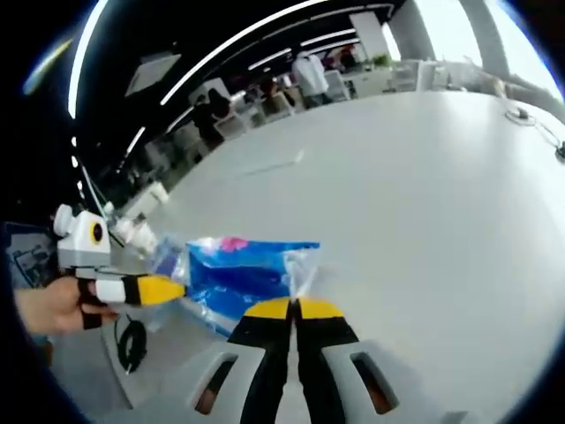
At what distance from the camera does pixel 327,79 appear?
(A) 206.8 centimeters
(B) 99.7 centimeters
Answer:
(A) 206.8 centimeters
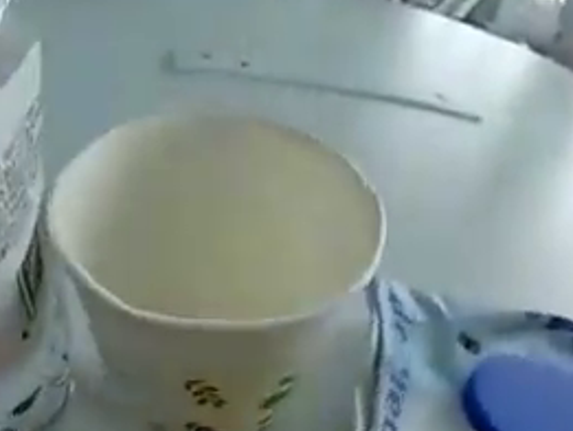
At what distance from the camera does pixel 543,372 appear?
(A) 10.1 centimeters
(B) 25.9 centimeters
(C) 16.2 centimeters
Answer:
(C) 16.2 centimeters
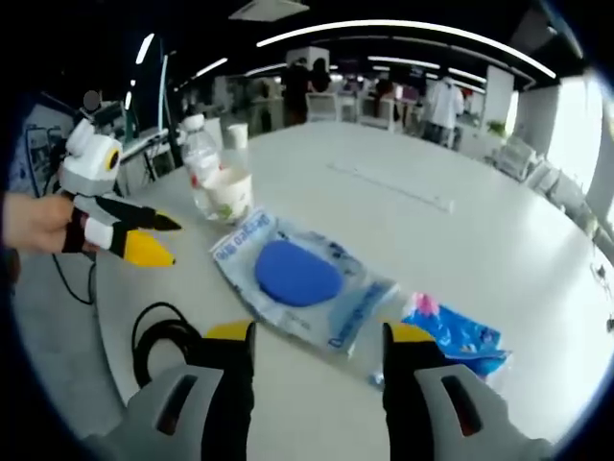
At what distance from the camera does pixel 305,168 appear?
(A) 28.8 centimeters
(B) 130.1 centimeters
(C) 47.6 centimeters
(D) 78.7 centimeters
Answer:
(C) 47.6 centimeters
